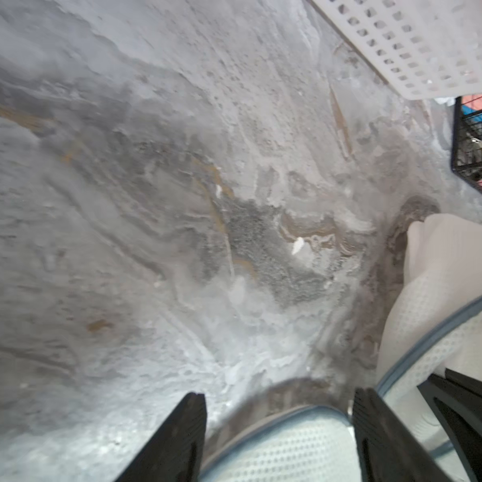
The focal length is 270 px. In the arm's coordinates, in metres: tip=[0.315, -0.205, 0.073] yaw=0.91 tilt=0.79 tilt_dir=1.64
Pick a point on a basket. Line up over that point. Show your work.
Basket: at (454, 47)
Spot straight below the gripper: (213, 352)
Offset right in the image ~ 0.125 m
Offset up in the image ~ 0.165 m
Image right, in the arm's axes = (cos(yaw), sin(yaw)) = (cos(0.91), sin(0.91)) = (0.614, 0.790)
Image up, in the arm's axes = (-sin(yaw), cos(yaw)) = (-0.790, 0.614)
Move = offset right * image right + offset up * image up = 0.125 * (0.614, 0.790) + 0.165 * (-0.790, 0.614) = (-0.054, 0.200) m
New position = tip + move = (0.315, -0.205) + (-0.054, 0.200) = (0.261, -0.005) m
Distance to move = sqrt((-0.054)**2 + 0.200**2) = 0.207 m
Already lined up (within 0.02 m)? 0.207 >= 0.02, so no
